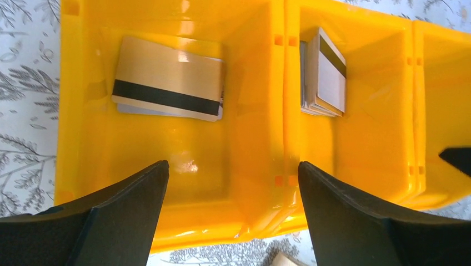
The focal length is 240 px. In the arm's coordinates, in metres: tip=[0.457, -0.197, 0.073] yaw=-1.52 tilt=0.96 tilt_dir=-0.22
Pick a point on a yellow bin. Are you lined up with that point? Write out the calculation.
Yellow bin: at (224, 201)
Spot straight below the gripper: (210, 160)
Offset right in the picture ≈ 0.010 m
Offset up in the picture ≈ -0.035 m
Picture right, in the arm's axes = (cos(yaw), sin(yaw)) = (cos(-1.52), sin(-1.52)) = (0.051, -0.999)
Picture up, in the arm's axes = (-sin(yaw), cos(yaw)) = (0.999, 0.051)
Move = offset right · picture right + offset up · picture up = 0.010 · (0.051, -0.999) + (-0.035) · (0.999, 0.051) = (-0.034, -0.012) m
Goal = tip + move = (0.457, -0.197) + (-0.034, -0.012) = (0.423, -0.209) m
Length of the move = √((-0.034)² + (-0.012)²) = 0.036 m
Lined up (within 0.02 m)? 0.036 ≥ 0.02, so no
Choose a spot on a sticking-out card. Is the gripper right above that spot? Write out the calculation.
Sticking-out card: at (169, 80)
Spot straight below the gripper: (210, 160)
Offset right in the picture ≈ -0.035 m
Offset up in the picture ≈ 0.062 m
Picture right, in the arm's axes = (cos(yaw), sin(yaw)) = (cos(-1.52), sin(-1.52)) = (0.051, -0.999)
Picture up, in the arm's axes = (-sin(yaw), cos(yaw)) = (0.999, 0.051)
Move = offset right · picture right + offset up · picture up = -0.035 · (0.051, -0.999) + 0.062 · (0.999, 0.051) = (0.060, 0.038) m
Goal = tip + move = (0.457, -0.197) + (0.060, 0.038) = (0.517, -0.159) m
Length of the move = √(0.060² + 0.038²) = 0.071 m
Lined up (within 0.02 m)? 0.071 ≥ 0.02, so no
